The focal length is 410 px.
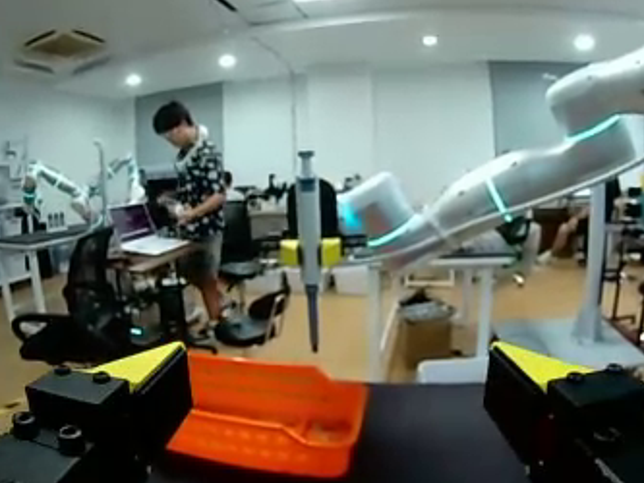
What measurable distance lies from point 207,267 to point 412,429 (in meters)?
2.400

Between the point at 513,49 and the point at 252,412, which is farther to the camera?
the point at 513,49

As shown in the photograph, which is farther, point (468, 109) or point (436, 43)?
point (468, 109)

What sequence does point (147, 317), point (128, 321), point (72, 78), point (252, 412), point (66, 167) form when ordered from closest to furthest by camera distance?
point (252, 412) < point (128, 321) < point (147, 317) < point (72, 78) < point (66, 167)

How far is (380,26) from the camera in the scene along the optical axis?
3515 millimetres

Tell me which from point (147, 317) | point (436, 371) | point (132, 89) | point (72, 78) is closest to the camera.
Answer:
point (436, 371)

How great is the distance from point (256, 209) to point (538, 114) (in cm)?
374.7

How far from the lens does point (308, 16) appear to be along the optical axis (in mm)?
3449

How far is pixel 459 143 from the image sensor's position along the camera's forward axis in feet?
16.034

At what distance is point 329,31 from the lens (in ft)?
11.944

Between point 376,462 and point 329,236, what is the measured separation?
30.2 cm

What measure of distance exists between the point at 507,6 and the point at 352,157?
103.48 inches

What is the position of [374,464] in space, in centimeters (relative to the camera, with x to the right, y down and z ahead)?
(6.3, 28.3, 46.0)

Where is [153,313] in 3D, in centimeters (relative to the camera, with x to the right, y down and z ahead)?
(-114.0, 51.2, 260.8)

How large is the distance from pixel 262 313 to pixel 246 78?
4405mm

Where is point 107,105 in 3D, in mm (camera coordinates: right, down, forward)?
(-3315, -2003, 5423)

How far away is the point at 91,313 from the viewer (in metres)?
1.508

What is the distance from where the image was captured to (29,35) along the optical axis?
2.771m

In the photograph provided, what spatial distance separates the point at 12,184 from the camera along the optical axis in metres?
3.843

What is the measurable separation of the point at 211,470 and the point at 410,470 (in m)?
0.244

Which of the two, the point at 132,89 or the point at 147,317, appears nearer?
the point at 147,317

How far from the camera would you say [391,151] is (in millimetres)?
5061

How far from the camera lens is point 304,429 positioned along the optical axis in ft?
1.777
